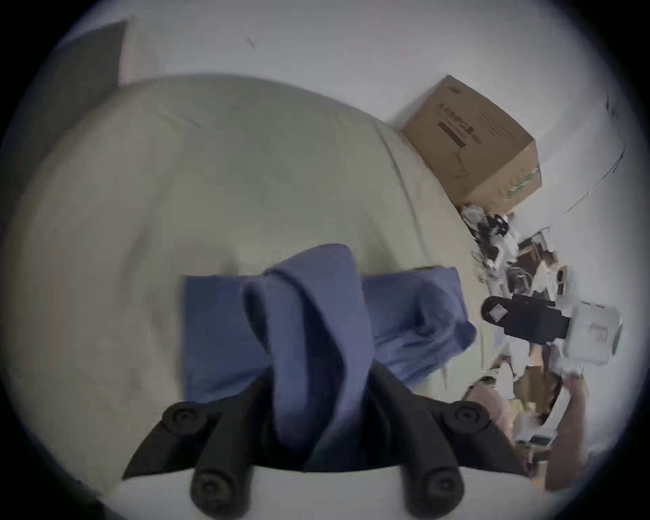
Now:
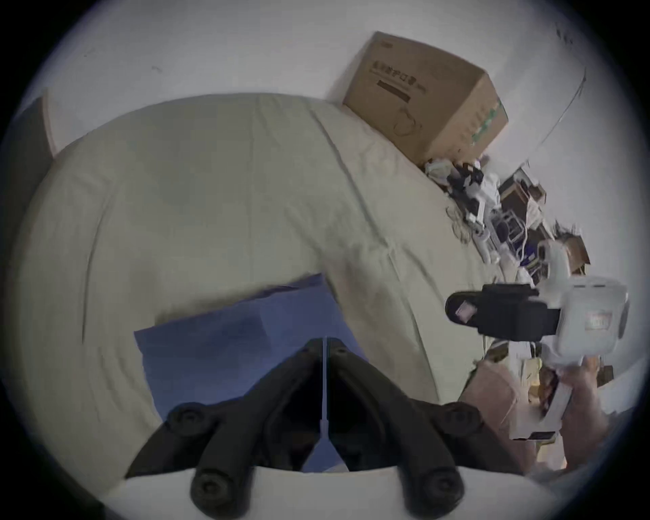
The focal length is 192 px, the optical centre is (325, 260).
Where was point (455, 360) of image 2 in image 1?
[462, 370]
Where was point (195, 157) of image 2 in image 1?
[289, 136]
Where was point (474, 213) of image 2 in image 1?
[493, 260]
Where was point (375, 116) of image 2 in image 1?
[429, 152]
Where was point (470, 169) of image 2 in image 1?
[499, 220]
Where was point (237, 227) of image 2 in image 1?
[329, 209]
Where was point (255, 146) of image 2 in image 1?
[339, 147]
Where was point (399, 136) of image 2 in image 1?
[446, 176]
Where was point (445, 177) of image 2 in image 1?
[476, 223]
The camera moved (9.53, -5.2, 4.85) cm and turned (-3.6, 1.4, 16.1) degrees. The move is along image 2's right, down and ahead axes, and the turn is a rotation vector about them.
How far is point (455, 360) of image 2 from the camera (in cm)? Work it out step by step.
Match in image 1: (462, 370)
Lens distortion: too large to triangulate
Estimated depth ≈ 25.7 cm
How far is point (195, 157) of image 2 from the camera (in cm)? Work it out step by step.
Match in image 1: (289, 136)
Lens distortion: too large to triangulate
Estimated depth ≈ 28.9 cm
